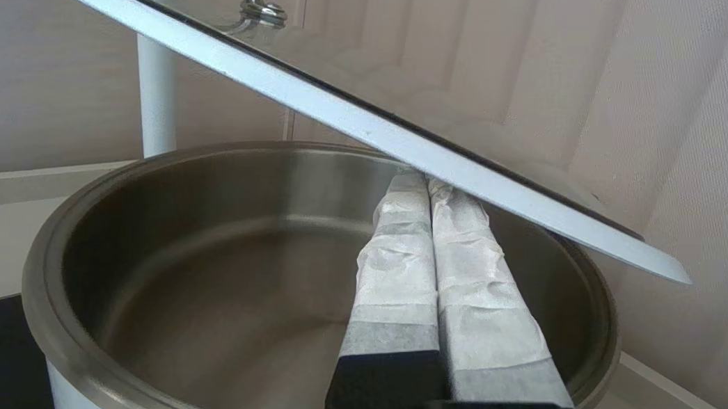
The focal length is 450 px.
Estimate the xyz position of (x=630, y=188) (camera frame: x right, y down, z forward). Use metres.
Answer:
(0.215, -0.013, 0.345)

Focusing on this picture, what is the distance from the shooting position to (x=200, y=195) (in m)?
0.377

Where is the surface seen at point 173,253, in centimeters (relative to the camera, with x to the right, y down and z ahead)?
(-15.0, 3.9, 36.2)

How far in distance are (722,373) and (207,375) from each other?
14.22 inches

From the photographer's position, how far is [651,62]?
32.4cm

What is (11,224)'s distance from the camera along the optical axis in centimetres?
43.3

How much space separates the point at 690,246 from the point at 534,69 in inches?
7.75

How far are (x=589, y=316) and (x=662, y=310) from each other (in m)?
0.139

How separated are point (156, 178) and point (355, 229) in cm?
18.0

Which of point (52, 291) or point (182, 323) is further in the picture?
point (182, 323)

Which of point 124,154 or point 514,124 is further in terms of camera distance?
point 124,154

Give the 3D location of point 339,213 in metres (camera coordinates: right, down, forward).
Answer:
(-0.022, 0.009, 0.436)

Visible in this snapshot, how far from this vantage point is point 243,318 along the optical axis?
33.9 cm

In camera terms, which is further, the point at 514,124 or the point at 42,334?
the point at 514,124

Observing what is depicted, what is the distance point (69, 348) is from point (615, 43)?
40.0cm

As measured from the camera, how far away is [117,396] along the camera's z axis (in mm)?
157

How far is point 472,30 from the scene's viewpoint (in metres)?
0.447

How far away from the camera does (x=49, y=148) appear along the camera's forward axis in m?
0.524

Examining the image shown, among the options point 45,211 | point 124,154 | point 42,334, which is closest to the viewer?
point 42,334

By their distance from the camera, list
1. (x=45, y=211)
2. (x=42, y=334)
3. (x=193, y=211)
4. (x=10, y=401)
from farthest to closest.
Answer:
(x=45, y=211) → (x=193, y=211) → (x=10, y=401) → (x=42, y=334)

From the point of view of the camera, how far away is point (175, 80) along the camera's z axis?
475mm

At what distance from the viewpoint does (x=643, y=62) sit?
1.079 ft

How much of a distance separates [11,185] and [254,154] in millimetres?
270
